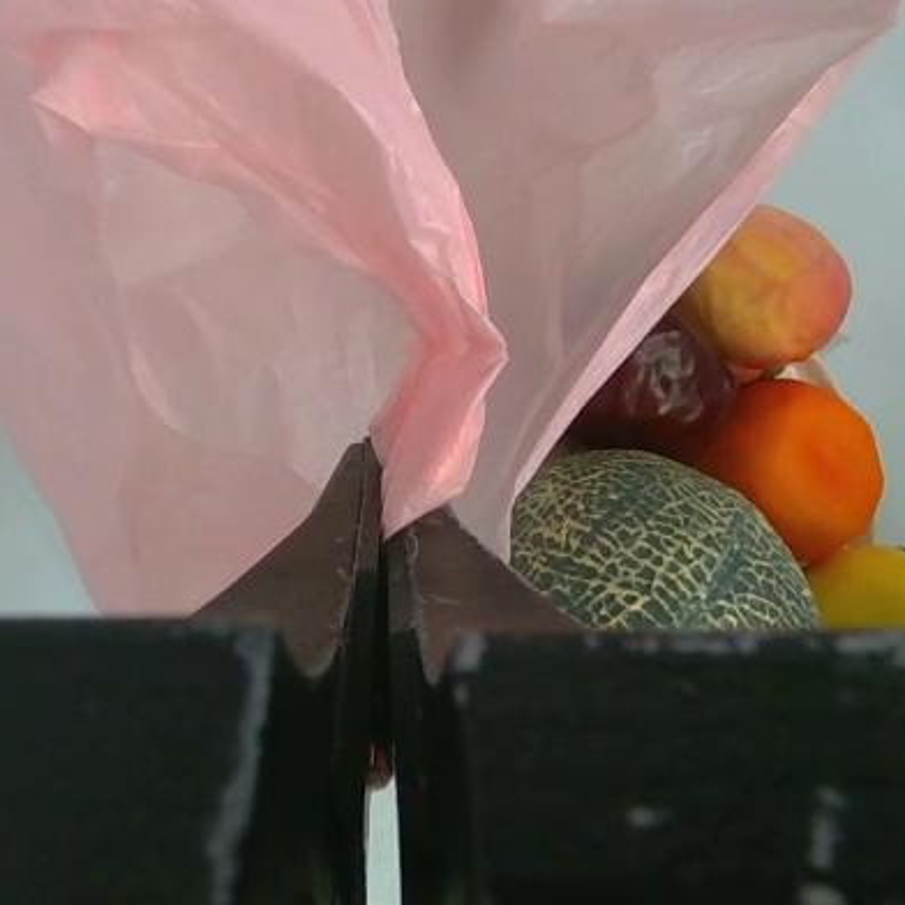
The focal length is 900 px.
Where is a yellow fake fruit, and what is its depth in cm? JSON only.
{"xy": [871, 587], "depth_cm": 34.7}
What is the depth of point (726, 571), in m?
0.262
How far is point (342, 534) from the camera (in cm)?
10.4
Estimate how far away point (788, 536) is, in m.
0.343
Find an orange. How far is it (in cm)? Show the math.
Position in the image: (793, 444)
Edge pixels: (735, 402), (869, 522)
Span in the image = √((869 − 735)² + (522 − 402)²) = 180 px
Physical span ≈ 7.1 cm
Depth = focal length × physical span ÷ span in the image = 900 × 7.1 ÷ 180 = 35.5 cm
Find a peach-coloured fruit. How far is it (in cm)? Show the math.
Position in the image: (772, 298)
Edge pixels: (724, 356), (823, 237)
Span in the image = √((823 − 724)² + (356 − 237)²) = 155 px
Physical span ≈ 6.1 cm
Depth = focal length × physical span ÷ span in the image = 900 × 6.1 ÷ 155 = 35.4 cm
